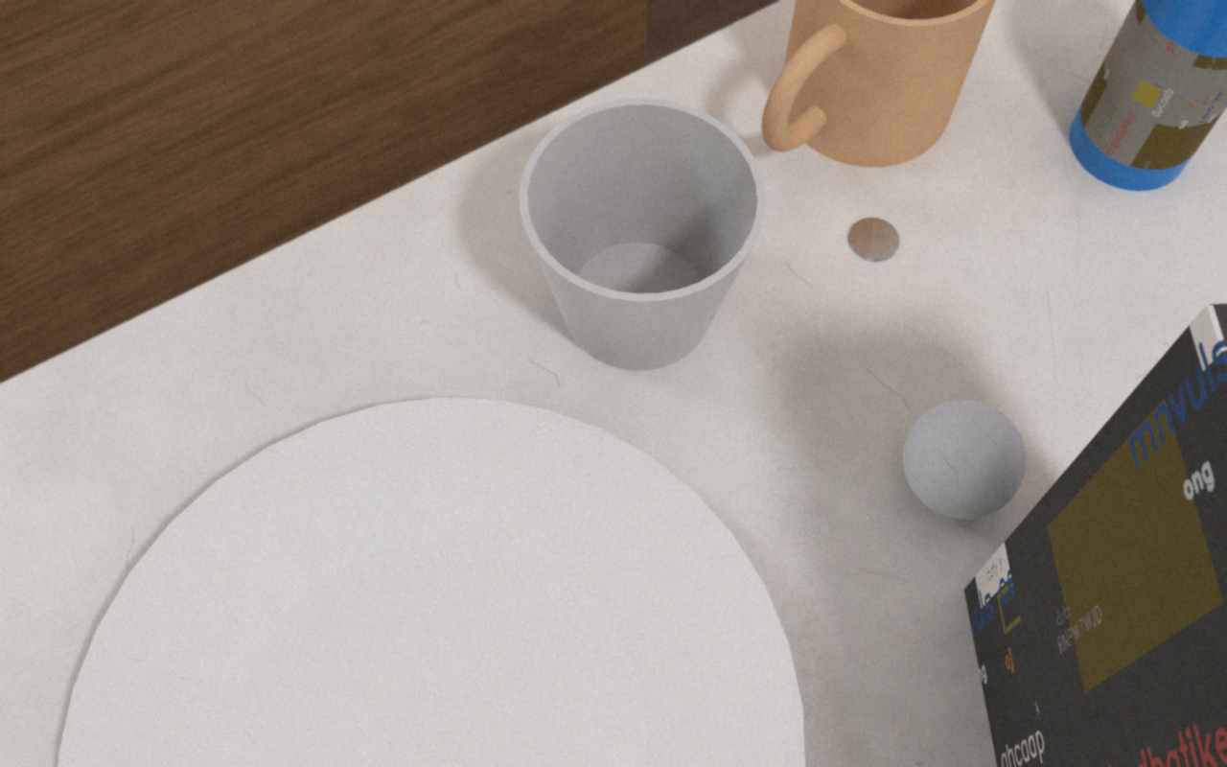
### Work out which of the cup located at x=641, y=225 and the ball located at x=964, y=459 is closer to the camera.
ball

### The point at x=889, y=117: more than 20 centimeters from the lens or not? (yes/no)
Yes

### Which is the far one, the mug located at x=872, y=77 or the point at x=1192, y=352?
mug located at x=872, y=77

### How distant is the coin located at x=873, y=239 from the point at x=767, y=30? (in centimeters) Digits only.
12.1

### Need the closer of the point at x=458, y=437 and the point at x=767, y=30 to the camera.
point at x=458, y=437

### Distance from camera: which is greater, the point at x=854, y=167 or the point at x=960, y=431?
point at x=854, y=167

